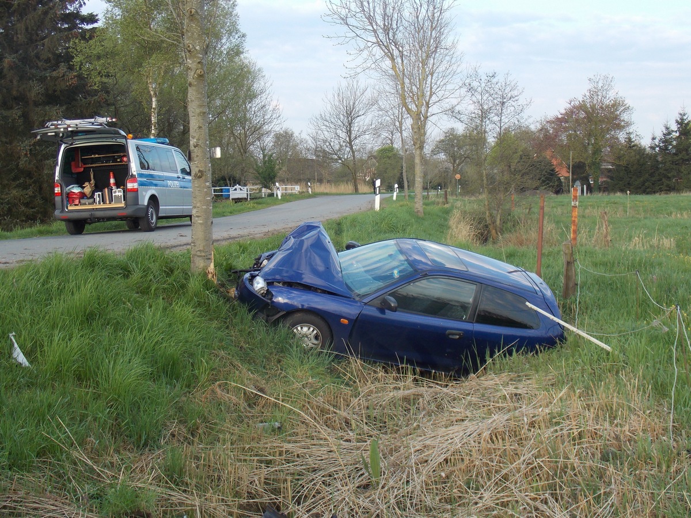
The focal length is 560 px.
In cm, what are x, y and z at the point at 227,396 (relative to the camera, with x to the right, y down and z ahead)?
(-97, 112, 456)

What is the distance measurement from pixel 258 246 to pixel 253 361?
413 cm

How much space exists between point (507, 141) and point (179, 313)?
15805mm

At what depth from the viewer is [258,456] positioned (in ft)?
12.4

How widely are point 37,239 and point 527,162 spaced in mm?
14875

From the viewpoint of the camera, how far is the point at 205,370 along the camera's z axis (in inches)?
191

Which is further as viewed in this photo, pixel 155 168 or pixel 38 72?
pixel 38 72

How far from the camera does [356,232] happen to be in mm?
12875

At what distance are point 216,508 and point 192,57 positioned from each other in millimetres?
5439

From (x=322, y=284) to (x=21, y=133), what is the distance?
24.2 m

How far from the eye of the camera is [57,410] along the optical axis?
372 centimetres

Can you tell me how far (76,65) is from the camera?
24.3m

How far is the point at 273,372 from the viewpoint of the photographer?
17.1 ft

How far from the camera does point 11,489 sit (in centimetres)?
308

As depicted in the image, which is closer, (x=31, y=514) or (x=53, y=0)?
(x=31, y=514)

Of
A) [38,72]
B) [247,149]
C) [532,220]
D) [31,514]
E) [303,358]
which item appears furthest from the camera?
[247,149]

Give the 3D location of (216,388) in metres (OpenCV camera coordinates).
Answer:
(-1.07, 1.07, 4.64)

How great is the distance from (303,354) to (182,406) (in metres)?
1.48

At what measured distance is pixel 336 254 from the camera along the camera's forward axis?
264 inches

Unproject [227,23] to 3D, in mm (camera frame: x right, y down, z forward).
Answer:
(-6679, -13342, 31672)

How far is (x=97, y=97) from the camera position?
2477cm

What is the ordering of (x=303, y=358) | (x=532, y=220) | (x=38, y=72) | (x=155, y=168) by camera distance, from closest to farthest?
(x=303, y=358) → (x=155, y=168) → (x=532, y=220) → (x=38, y=72)

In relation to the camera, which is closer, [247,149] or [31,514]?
[31,514]
